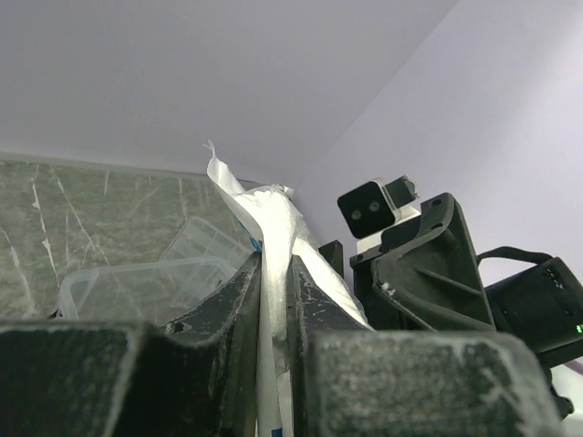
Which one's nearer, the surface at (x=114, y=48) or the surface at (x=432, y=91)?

The surface at (x=114, y=48).

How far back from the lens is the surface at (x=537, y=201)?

67.6 cm.

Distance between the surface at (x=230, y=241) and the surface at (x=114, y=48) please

38.4 cm.

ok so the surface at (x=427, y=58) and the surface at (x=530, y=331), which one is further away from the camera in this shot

The surface at (x=427, y=58).

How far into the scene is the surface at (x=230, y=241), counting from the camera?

73.4 cm.

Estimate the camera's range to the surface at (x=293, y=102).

79.3 cm.

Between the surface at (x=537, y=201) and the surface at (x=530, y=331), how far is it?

53.3 cm.

